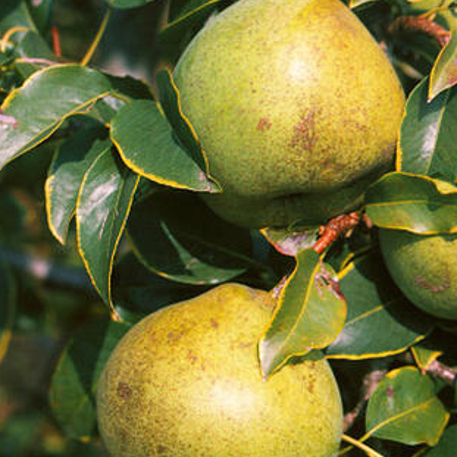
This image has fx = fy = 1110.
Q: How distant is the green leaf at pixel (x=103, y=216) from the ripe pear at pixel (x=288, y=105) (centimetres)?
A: 7.2
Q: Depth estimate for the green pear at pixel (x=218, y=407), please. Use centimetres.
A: 35.5
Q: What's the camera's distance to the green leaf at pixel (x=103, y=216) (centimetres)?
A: 36.5
